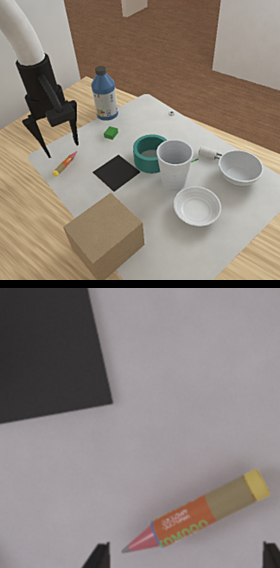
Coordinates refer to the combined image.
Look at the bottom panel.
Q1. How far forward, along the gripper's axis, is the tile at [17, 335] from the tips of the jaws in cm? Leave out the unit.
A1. 5.5

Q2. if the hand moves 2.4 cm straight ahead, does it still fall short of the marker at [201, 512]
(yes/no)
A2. yes

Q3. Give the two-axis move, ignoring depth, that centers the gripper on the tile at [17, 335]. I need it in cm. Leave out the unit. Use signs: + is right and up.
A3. (-9.2, 10.0)

